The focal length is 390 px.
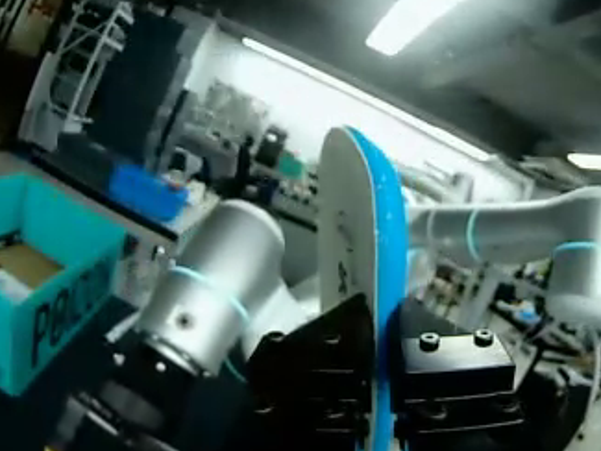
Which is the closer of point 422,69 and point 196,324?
point 196,324

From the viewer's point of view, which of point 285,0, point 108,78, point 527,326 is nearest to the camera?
point 108,78

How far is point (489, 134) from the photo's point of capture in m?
4.281

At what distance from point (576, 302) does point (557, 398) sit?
1.758m

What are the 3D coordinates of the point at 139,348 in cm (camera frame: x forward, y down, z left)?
(34.1, 12.1, 15.7)

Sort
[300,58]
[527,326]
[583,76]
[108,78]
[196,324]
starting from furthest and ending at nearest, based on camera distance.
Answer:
[300,58] > [583,76] > [527,326] > [108,78] > [196,324]

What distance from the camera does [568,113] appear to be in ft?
10.543

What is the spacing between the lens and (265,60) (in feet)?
15.578

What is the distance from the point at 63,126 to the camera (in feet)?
10.469

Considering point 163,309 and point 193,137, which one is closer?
point 163,309

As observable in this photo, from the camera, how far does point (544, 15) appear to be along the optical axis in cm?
213.1

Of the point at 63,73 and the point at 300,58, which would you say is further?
the point at 300,58

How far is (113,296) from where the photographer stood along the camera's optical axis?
803mm

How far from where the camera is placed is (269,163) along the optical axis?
184.07 inches

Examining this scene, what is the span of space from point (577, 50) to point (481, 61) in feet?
3.002

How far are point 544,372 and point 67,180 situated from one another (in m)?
2.443

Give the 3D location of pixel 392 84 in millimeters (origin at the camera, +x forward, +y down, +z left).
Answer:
(4320, -1668, -1072)

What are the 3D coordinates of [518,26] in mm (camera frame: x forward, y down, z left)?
(2413, -1530, -1670)

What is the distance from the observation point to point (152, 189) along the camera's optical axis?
1541 mm

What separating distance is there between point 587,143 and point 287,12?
3958 millimetres

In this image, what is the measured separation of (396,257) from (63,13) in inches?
175.00

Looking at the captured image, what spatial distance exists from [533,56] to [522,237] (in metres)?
3.014

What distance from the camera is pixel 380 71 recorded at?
169.34 inches
